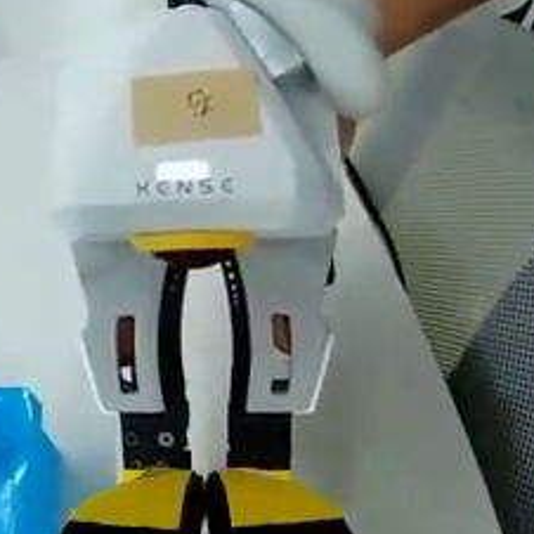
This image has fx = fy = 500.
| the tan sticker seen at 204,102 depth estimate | 3.7 in |
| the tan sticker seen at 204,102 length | 1.0 in |
